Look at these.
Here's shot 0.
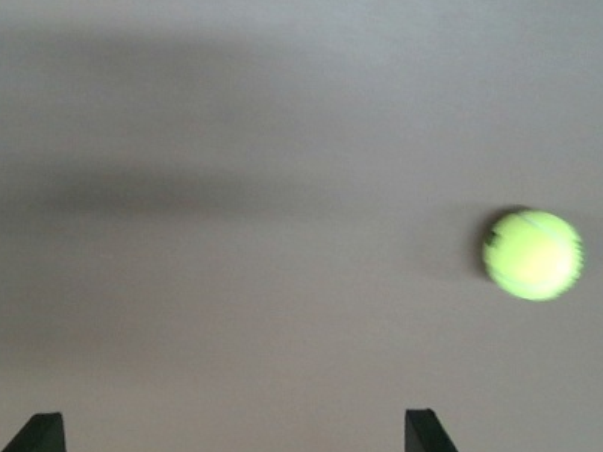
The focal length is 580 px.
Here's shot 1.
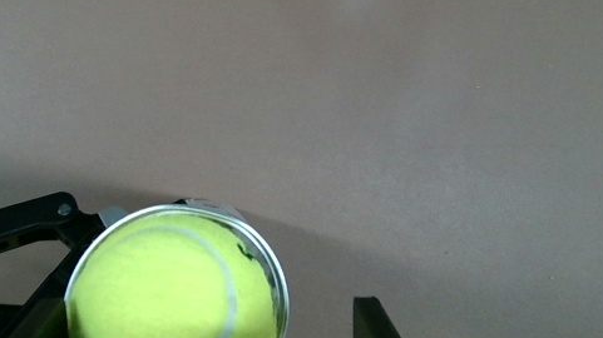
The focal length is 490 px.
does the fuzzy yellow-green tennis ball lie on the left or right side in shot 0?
right
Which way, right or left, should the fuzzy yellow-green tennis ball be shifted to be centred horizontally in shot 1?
right
